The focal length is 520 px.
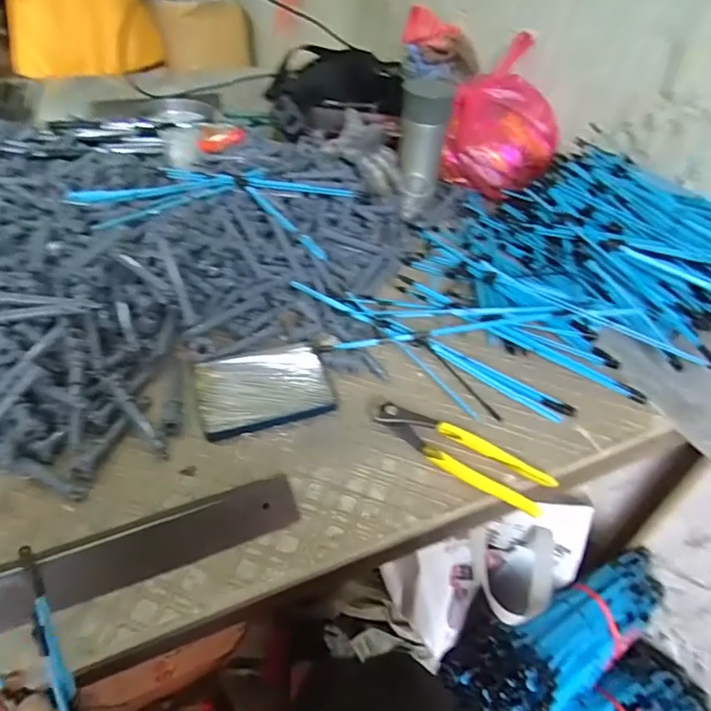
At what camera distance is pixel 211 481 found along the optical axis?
1.443 feet

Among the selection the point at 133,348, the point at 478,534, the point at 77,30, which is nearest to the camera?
the point at 133,348

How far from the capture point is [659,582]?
820mm

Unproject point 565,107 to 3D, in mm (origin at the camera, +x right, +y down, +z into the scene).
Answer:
(318, -375, 789)

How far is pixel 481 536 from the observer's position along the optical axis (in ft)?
2.330

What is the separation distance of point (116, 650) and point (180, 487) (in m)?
0.124

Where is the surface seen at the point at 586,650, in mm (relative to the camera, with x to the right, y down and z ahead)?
(308, 393, 695)

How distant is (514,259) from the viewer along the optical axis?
0.688 meters

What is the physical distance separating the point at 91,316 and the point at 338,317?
0.816ft

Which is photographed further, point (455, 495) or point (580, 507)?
point (580, 507)

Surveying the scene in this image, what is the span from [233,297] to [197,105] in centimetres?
62.3

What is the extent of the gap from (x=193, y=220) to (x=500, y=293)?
36.5cm

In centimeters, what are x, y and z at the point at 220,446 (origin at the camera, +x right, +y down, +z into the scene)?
(-12.1, 8.1, 46.4)

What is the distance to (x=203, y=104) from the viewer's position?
1006mm

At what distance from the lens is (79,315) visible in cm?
49.3

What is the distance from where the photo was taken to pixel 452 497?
43.5cm

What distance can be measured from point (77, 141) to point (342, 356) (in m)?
0.565

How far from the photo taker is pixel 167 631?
13.85 inches

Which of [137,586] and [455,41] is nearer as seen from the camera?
[137,586]

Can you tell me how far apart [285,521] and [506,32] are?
2.928 ft

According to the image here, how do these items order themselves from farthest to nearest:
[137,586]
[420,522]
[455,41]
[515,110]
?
[455,41]
[515,110]
[420,522]
[137,586]

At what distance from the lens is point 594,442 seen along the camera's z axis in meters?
0.495

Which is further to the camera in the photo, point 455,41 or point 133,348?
point 455,41
